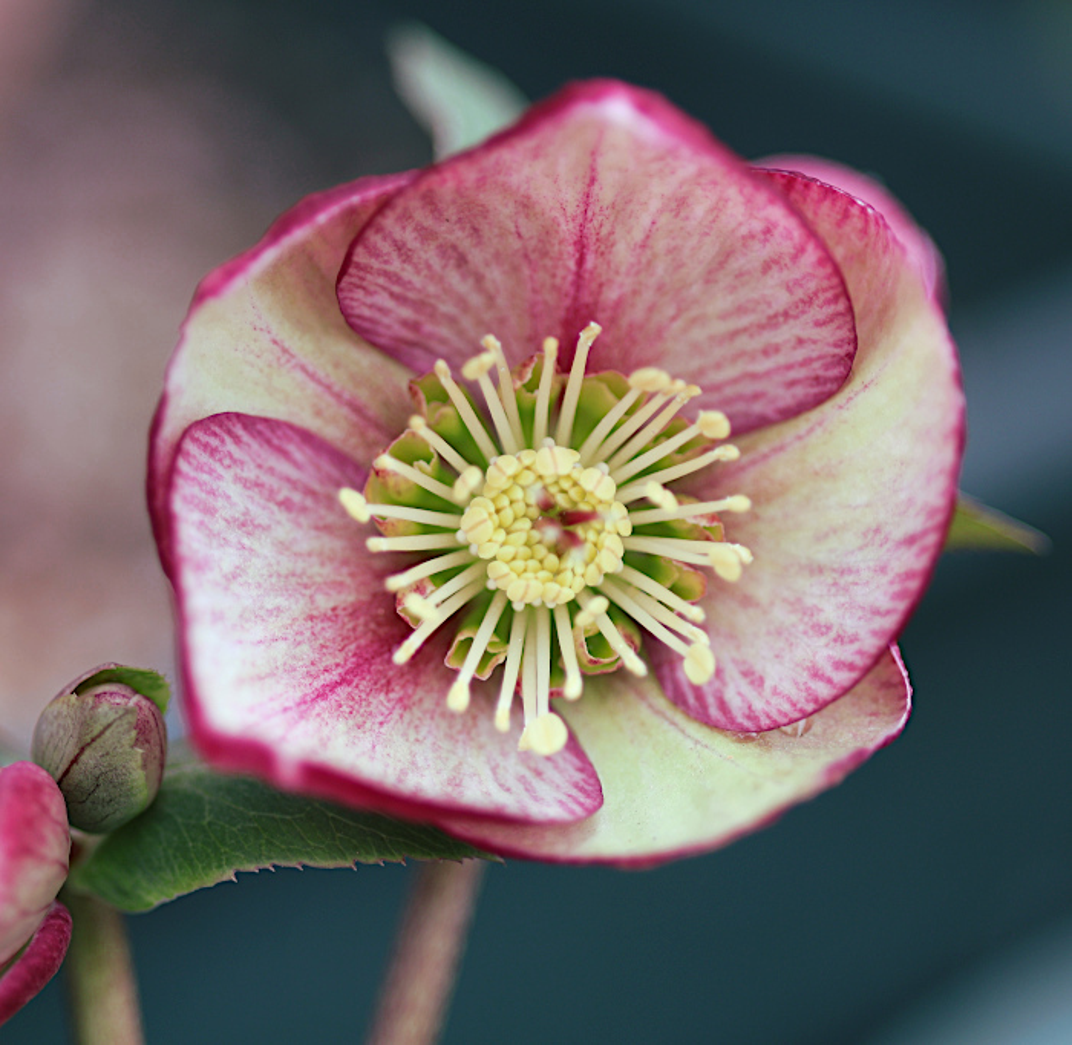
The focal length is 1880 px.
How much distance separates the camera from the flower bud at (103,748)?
138mm
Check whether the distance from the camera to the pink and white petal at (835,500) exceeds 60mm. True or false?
true
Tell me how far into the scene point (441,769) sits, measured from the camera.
141mm
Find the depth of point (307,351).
150mm
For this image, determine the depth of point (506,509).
158mm
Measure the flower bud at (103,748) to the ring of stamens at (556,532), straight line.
41mm
